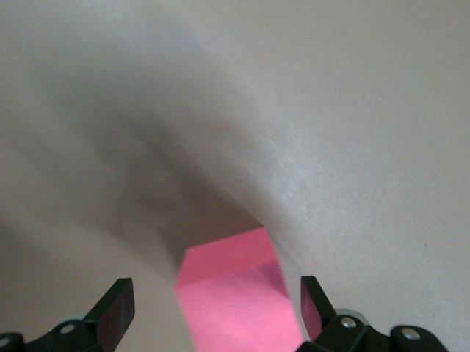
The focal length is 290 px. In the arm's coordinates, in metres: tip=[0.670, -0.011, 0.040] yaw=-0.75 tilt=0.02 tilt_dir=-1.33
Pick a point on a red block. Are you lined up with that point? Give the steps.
Red block: at (235, 297)
Where the gripper would land: (218, 280)
Offset right in the picture ~ 0.009 m
Offset up in the picture ~ -0.004 m
Picture right, in the arm's axes = (cos(yaw), sin(yaw)) = (cos(-0.75), sin(-0.75)) = (0.732, -0.682)
Picture up, in the arm's axes = (-sin(yaw), cos(yaw)) = (0.682, 0.732)
Move = offset right * picture right + offset up * picture up = 0.009 * (0.732, -0.682) + (-0.004) * (0.682, 0.732) = (0.004, -0.009) m
New position = tip + move = (0.670, -0.011) + (0.004, -0.009) = (0.674, -0.020) m
Distance to move = sqrt(0.004**2 + (-0.009)**2) = 0.010 m
Lined up (within 0.02 m)? 0.010 < 0.02, so yes
